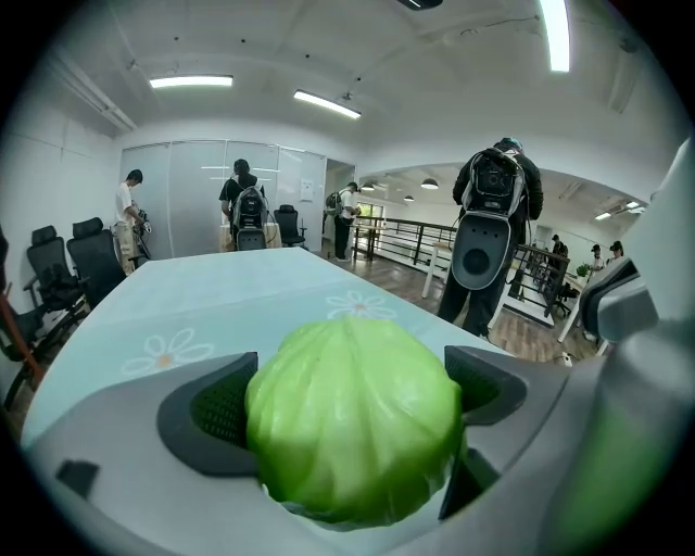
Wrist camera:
(1) Give me the range from the camera to the spot at [313, 130]. No need to be exact.
Solution: 2.9 m.
(2) Give me the range from the camera to the spot at [286, 249]. No need to be exact.
Solution: 0.8 m.
(3) Give me the range from the camera to the spot at [207, 280]. No need to be exact.
Solution: 0.4 m.
(4) Give me the range from the camera to the spot at [407, 293]. No need to be exact.
Solution: 2.2 m.
(5) Give me the range from the camera to the spot at [295, 186]. No need to be exact.
Solution: 3.2 m.
(6) Give me the range from the camera to the spot at [297, 240]. No need to be exact.
Solution: 3.1 m.
(7) Estimate how far from the lens the spot at [258, 173] is. No need to be exact.
Solution: 2.7 m.
(8) Could you work out the distance between the spot at [297, 240] and the spot at [286, 249]? No need to be exact.
Solution: 2.4 m.
